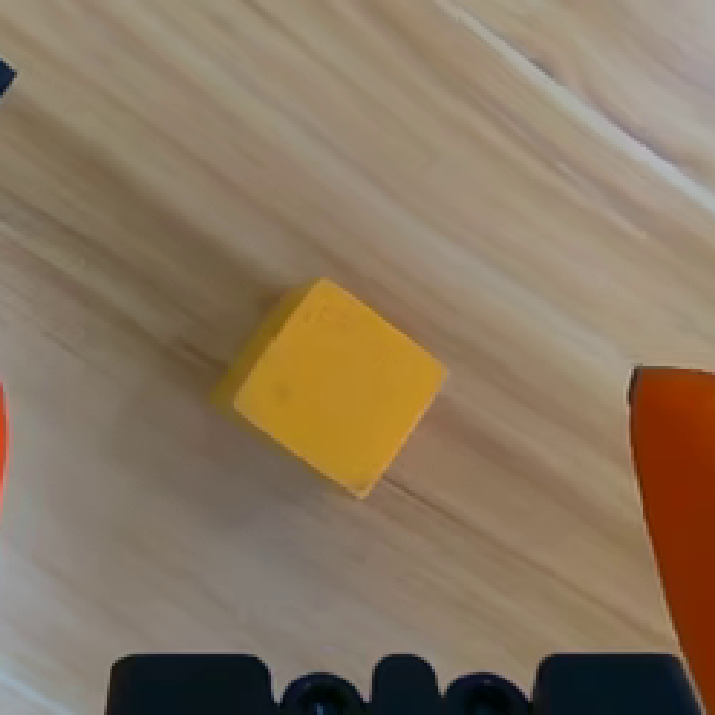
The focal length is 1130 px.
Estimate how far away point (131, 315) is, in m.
0.297
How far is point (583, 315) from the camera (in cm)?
32.1
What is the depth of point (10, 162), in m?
0.292
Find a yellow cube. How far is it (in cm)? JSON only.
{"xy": [327, 379], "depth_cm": 26.7}
